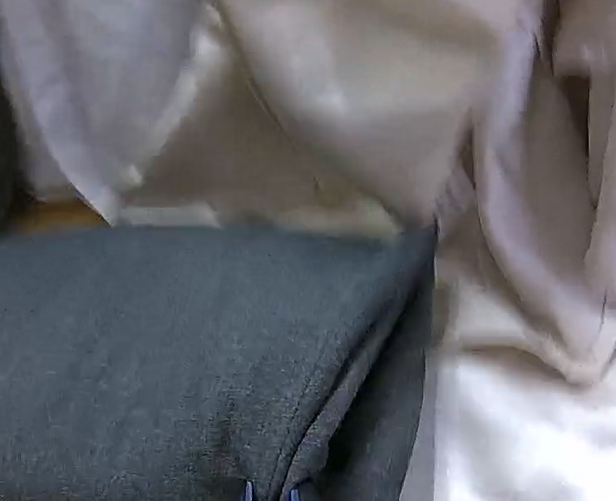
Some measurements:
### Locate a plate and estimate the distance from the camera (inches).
I don't see the plate anywhere in the frame.

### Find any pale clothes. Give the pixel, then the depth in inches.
column 370, row 32, 8.1 inches

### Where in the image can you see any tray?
I can't find the tray in this picture.

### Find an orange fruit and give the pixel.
I can't spot any orange fruit.

